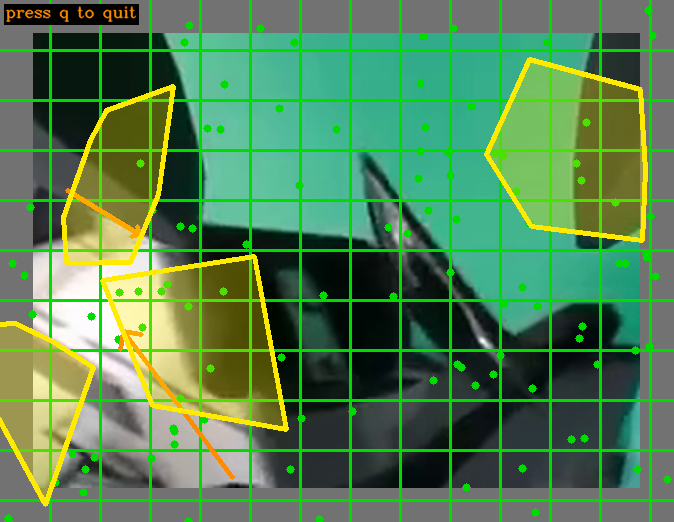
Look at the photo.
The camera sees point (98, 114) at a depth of nine centimetres.
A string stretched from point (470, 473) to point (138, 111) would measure ten centimetres.
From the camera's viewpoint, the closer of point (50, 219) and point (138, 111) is point (138, 111).
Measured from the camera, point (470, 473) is seventeen centimetres away.
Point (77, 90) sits eight centimetres from the camera.
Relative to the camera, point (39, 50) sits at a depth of eight centimetres.
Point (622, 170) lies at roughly eight centimetres from the camera.
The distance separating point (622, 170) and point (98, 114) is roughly five centimetres.
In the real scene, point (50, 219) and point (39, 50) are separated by three hundred forty-five centimetres, point to point.
